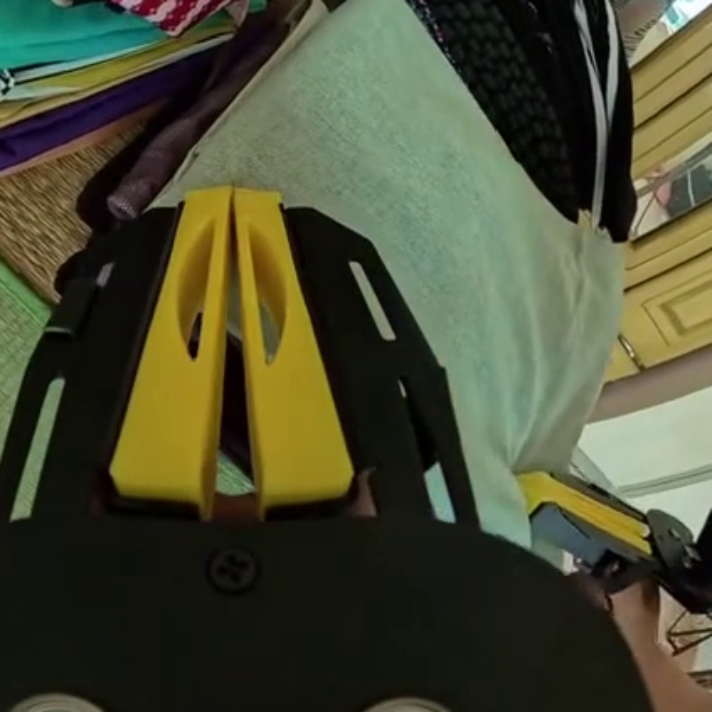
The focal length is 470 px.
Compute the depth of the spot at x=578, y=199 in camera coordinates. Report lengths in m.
0.663m.
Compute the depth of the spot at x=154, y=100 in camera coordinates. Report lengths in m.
0.339m.
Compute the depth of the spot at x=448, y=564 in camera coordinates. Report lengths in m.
0.061m.
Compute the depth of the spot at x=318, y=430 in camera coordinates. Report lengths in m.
0.077m.
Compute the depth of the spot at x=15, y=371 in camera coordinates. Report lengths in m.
0.294m.
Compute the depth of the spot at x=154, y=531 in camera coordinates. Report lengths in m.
0.056m.
